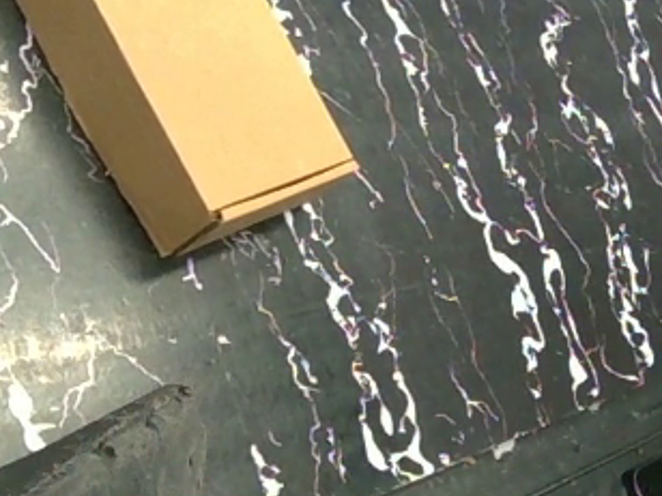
- So how far away from us is the spot at <626, 252> in this picture, in mm? No need to be exact. Leave out the unit.
= 671
- So how far away from us is the spot at <196, 138> in this picture, in mm? No need to be exact. Leave out the unit.
= 431
- So how far away from us is the spot at <157, 293> in this picture, in mm? No need to be exact. Leave out the unit.
= 451
